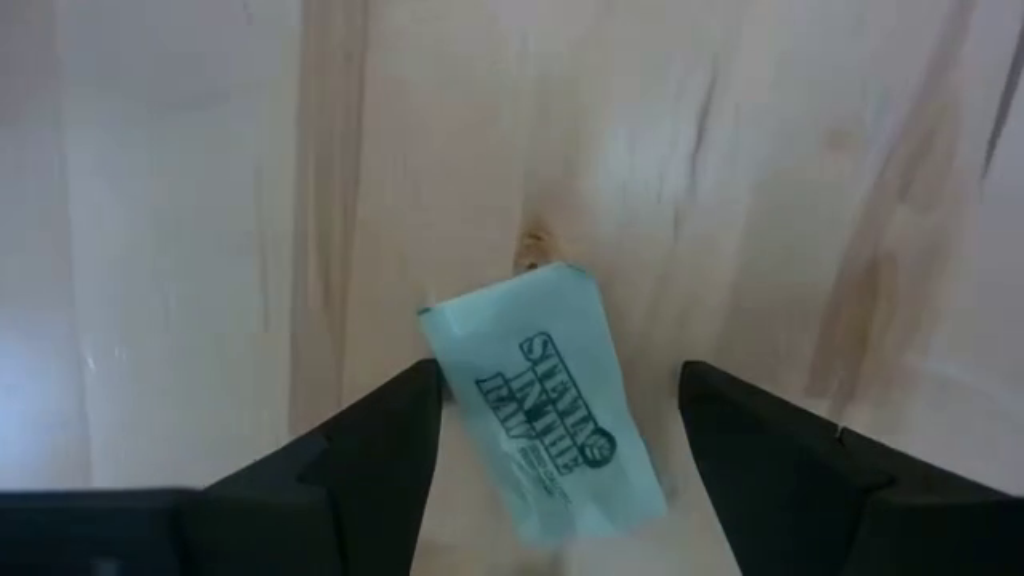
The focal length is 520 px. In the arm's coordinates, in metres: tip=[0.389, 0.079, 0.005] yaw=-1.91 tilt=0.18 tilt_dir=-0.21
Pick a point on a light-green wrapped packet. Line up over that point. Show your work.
Light-green wrapped packet: at (548, 405)
Spot straight below the gripper: (564, 382)
Error right in the image: about -0.003 m
Error up in the image: about -0.005 m
Image right, in the arm's axes = (cos(yaw), sin(yaw)) = (cos(-1.91), sin(-1.91)) = (-0.333, -0.943)
Image up, in the arm's axes = (-sin(yaw), cos(yaw)) = (0.943, -0.333)
Move = error right * image right + error up * image up = -0.003 * (-0.333, -0.943) + (-0.005) * (0.943, -0.333) = (-0.004, 0.004) m
New position = tip + move = (0.389, 0.079) + (-0.004, 0.004) = (0.385, 0.083) m
Length of the move = sqrt((-0.004)^2 + 0.004^2) = 0.006 m
Already lined up (within 0.02 m)? 0.006 < 0.02, so yes
